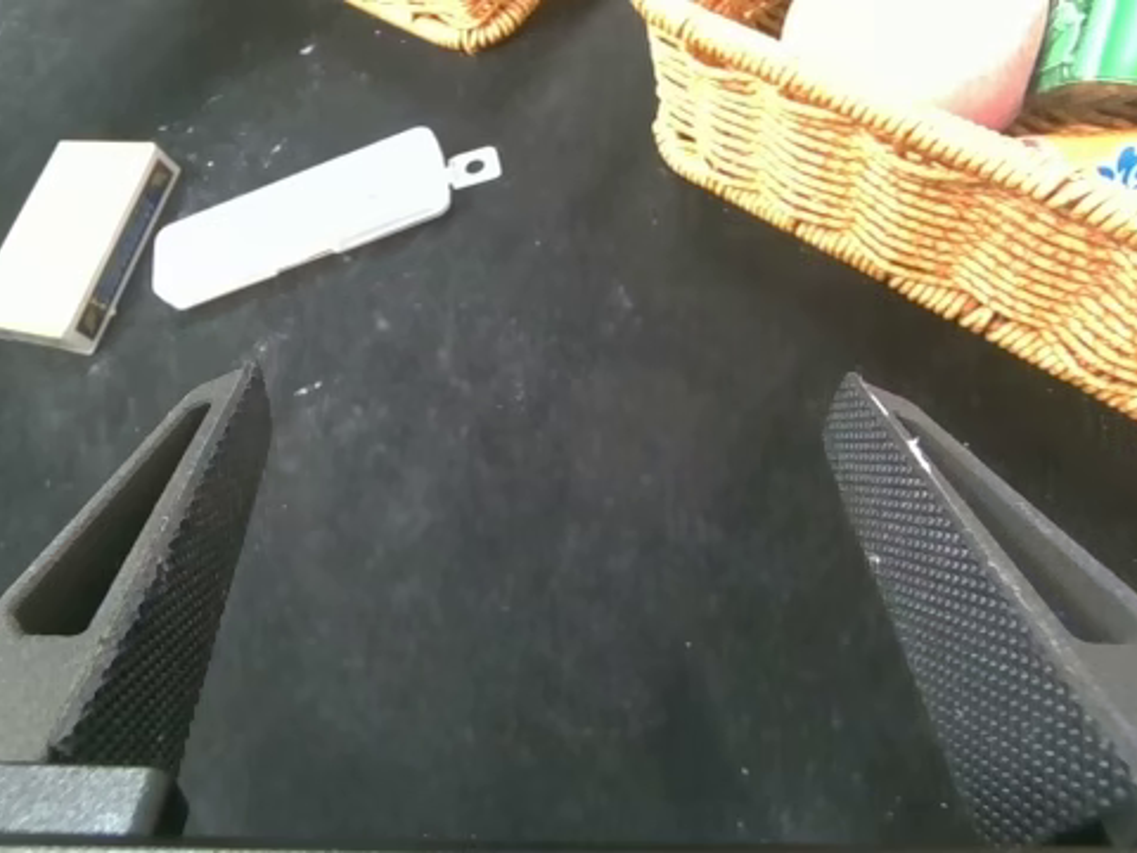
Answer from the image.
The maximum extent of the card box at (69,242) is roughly 99 mm.
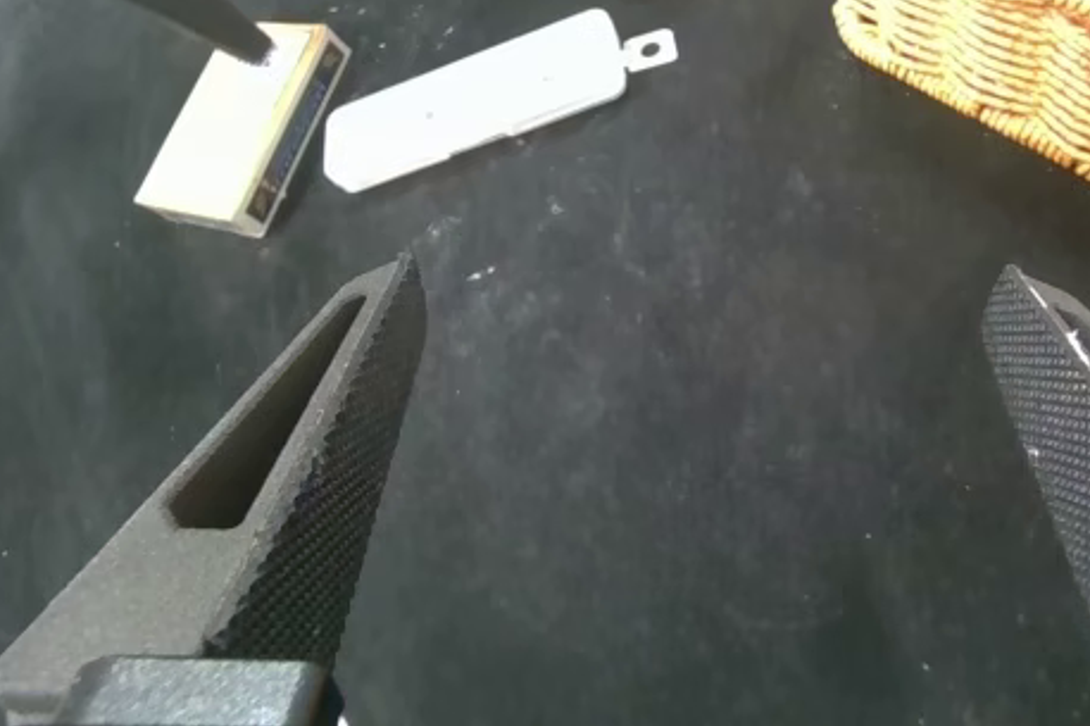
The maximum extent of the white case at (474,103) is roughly 130 mm.
